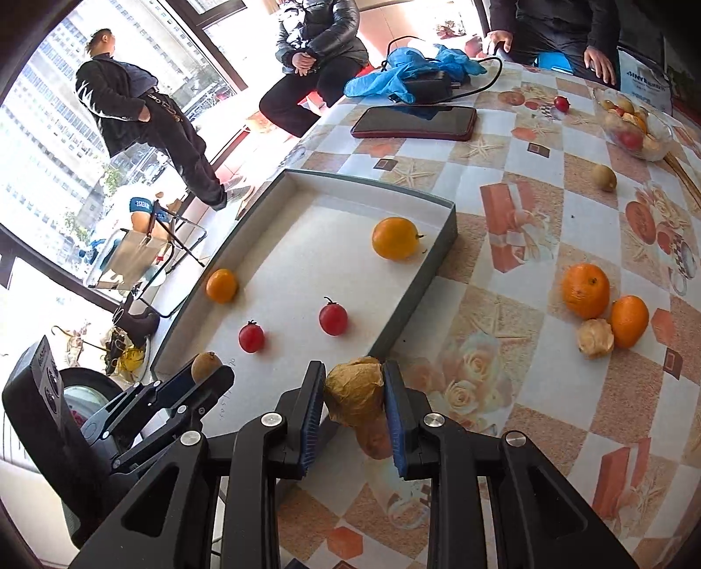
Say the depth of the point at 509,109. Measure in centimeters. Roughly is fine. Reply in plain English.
Looks like 24 centimeters.
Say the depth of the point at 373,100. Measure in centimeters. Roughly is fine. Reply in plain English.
Looks like 35 centimeters.
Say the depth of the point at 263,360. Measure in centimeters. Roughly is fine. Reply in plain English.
Looks like 22 centimeters.
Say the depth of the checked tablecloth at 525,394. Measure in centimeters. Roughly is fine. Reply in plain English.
Looks like 14 centimeters.
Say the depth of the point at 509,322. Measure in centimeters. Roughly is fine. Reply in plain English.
Looks like 16 centimeters.
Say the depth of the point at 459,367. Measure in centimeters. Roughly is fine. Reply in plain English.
Looks like 17 centimeters.
